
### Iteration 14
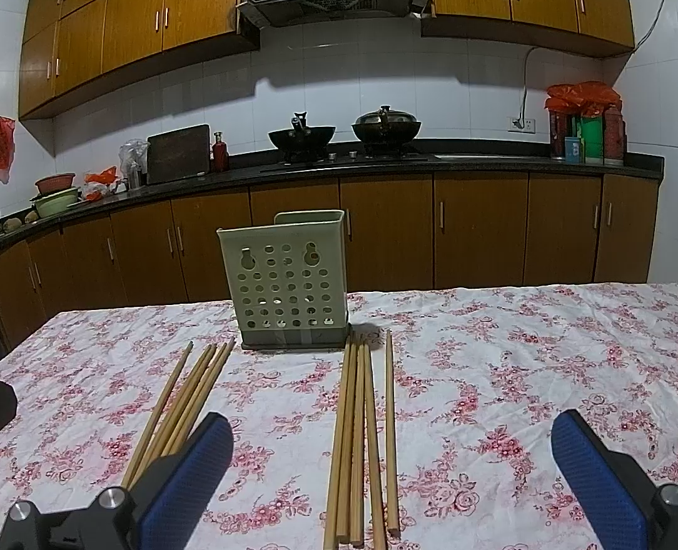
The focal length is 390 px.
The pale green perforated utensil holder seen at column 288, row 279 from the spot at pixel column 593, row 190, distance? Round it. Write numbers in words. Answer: one hundred sixty-two centimetres

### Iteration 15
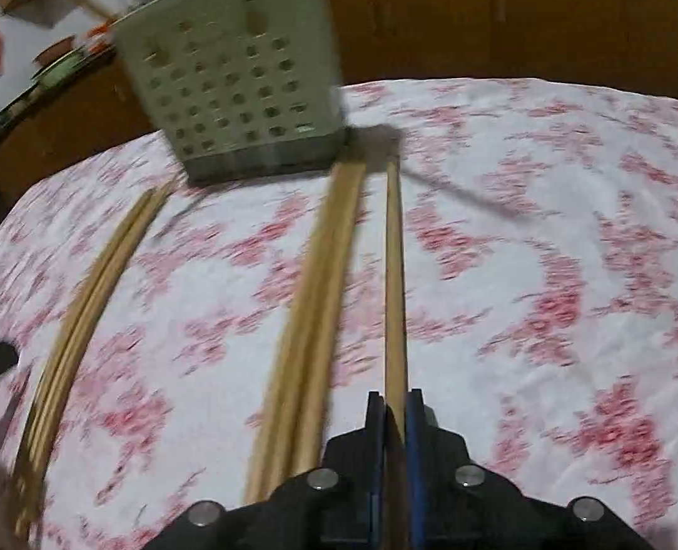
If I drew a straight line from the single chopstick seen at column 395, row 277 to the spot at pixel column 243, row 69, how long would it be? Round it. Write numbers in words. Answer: fifteen centimetres

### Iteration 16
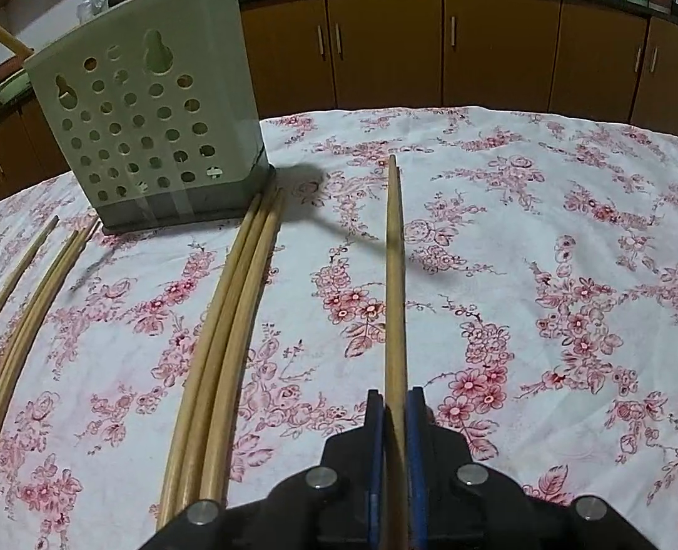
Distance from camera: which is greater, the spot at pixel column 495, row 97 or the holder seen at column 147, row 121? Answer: the spot at pixel column 495, row 97

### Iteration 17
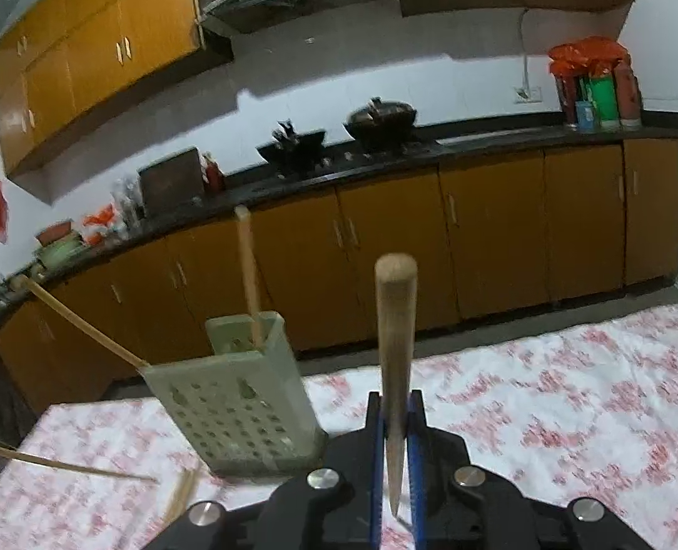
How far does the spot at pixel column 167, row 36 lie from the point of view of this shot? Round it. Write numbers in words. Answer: one hundred forty-one centimetres
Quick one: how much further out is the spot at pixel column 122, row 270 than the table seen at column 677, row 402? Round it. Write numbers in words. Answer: one hundred thirty-eight centimetres
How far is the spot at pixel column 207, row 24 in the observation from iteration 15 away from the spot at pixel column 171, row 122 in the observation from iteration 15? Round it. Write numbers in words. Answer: eight centimetres
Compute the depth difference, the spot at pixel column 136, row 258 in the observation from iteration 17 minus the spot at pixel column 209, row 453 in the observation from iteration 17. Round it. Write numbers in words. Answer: one hundred twenty-six centimetres
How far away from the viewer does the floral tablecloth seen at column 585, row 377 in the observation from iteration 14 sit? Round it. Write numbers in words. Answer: thirty-one centimetres
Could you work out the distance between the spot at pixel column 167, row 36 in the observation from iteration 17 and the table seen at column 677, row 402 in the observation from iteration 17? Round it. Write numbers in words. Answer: two hundred six centimetres
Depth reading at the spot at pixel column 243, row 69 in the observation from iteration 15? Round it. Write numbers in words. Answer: twenty centimetres
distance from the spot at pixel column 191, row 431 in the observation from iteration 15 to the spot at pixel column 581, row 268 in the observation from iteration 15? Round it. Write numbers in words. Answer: eighteen centimetres
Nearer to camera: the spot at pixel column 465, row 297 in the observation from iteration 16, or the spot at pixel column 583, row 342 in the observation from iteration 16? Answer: the spot at pixel column 583, row 342 in the observation from iteration 16
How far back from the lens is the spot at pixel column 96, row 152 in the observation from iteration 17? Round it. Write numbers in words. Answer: two hundred three centimetres
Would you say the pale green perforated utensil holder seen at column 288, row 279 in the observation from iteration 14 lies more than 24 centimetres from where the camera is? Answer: yes
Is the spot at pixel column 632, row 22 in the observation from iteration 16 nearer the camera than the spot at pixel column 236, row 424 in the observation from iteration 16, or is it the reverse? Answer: the spot at pixel column 236, row 424 in the observation from iteration 16
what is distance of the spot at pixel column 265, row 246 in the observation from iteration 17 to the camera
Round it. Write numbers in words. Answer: one hundred fifty-two centimetres
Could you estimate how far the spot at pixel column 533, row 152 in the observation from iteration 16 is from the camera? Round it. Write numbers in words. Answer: twenty-five centimetres
